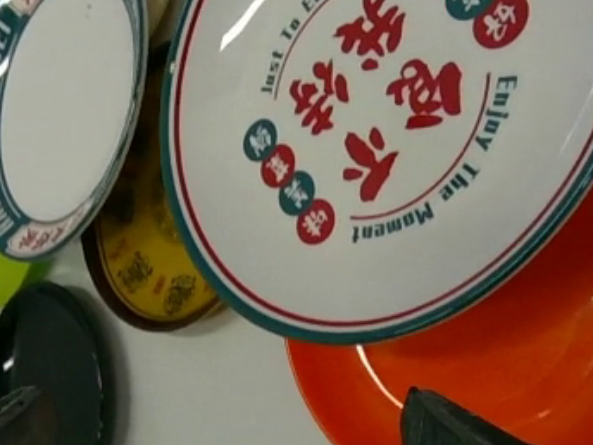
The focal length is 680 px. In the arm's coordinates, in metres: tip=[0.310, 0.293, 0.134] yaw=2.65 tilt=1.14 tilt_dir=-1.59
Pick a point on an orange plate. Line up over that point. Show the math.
Orange plate: at (540, 347)
Going straight down, the gripper lands at: (484, 390)
Gap right in the image ≈ 0.020 m
Gap up in the image ≈ 0.014 m
Image right, in the arm's axes = (cos(yaw), sin(yaw)) = (cos(2.65), sin(2.65)) = (-0.882, 0.472)
Image up, in the arm's axes = (-sin(yaw), cos(yaw)) = (-0.472, -0.882)
Move = gap right × image right + gap up × image up = 0.020 × (-0.882, 0.472) + 0.014 × (-0.472, -0.882) = (-0.024, -0.003) m
Goal = tip + move = (0.310, 0.293) + (-0.024, -0.003) = (0.286, 0.290) m
Distance to move = √((-0.024)² + (-0.003)²) = 0.024 m
Lined up before the move (within 0.02 m)? 0.024 ≥ 0.02, so no
